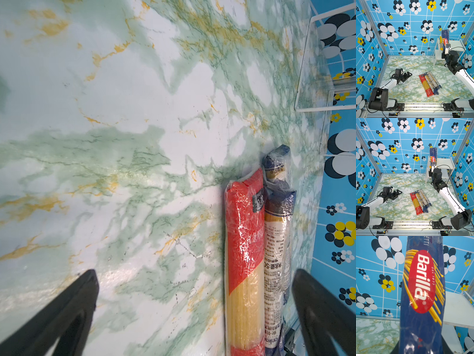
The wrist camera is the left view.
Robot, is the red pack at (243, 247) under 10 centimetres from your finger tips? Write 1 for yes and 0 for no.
0
